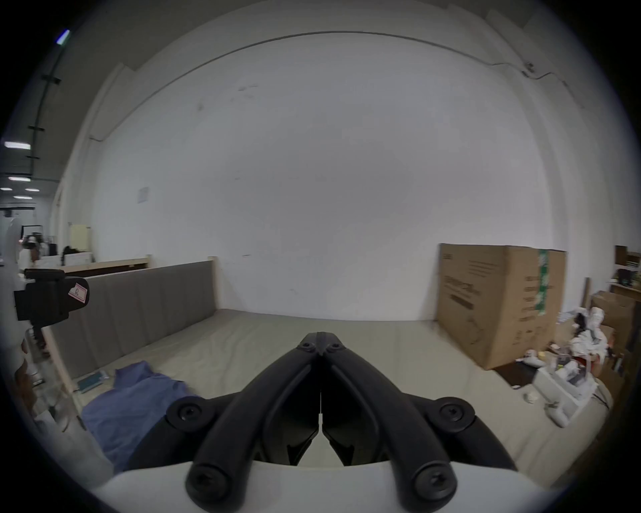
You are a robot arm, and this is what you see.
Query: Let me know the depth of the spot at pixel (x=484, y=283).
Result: 582 mm.
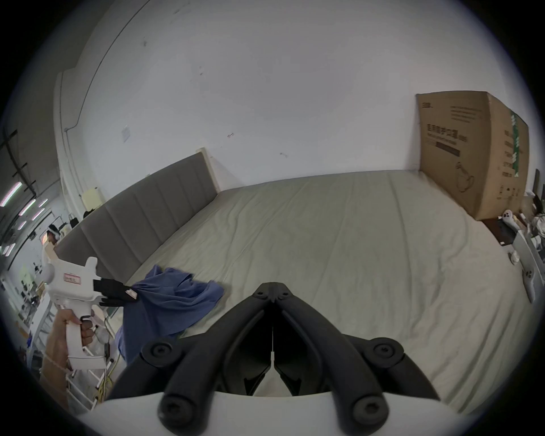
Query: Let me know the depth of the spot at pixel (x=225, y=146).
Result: 1060 mm.
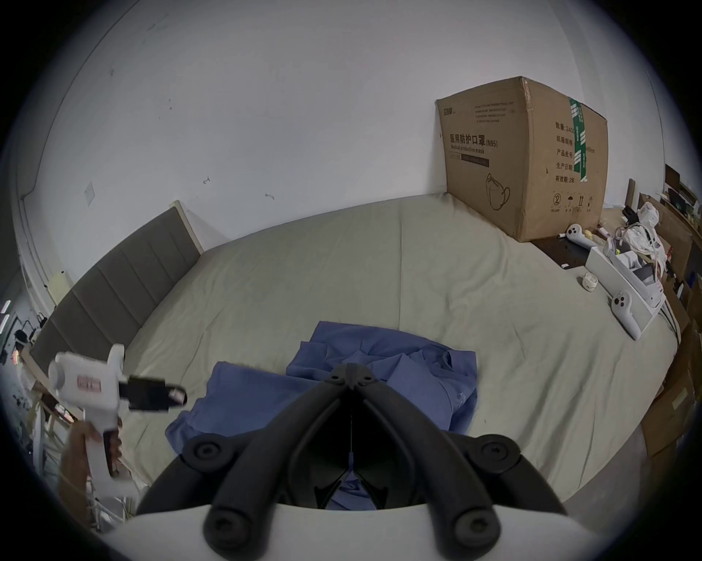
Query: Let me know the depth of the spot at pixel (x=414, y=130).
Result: 803 mm.
